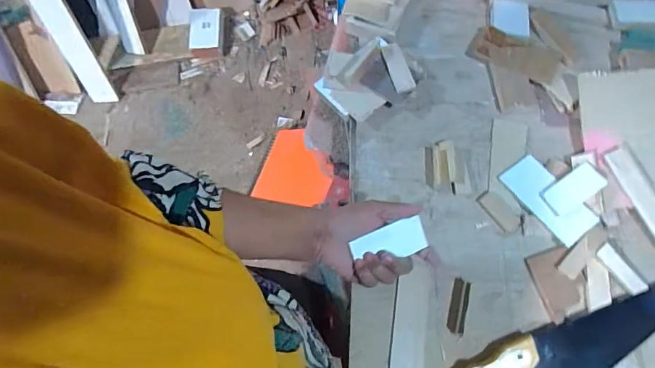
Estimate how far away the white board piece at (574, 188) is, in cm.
58.7
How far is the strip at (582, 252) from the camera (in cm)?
56.4
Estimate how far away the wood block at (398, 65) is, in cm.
64.4
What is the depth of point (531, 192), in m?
0.587
